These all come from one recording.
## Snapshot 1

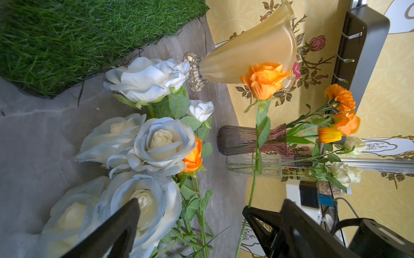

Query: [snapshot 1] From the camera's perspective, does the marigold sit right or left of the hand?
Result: right
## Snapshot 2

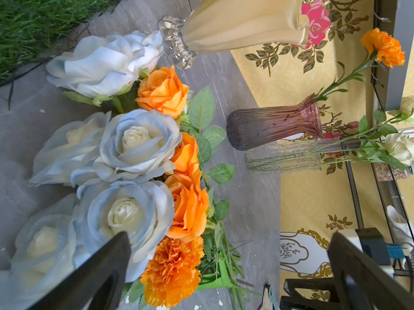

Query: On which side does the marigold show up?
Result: right
